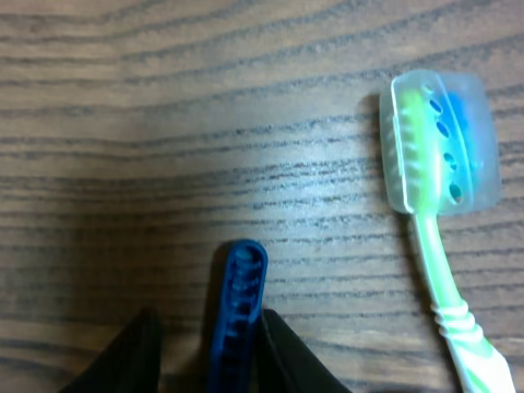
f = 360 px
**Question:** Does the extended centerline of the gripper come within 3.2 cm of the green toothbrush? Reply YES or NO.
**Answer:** NO

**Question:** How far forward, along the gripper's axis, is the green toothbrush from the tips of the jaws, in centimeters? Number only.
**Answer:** 1.0

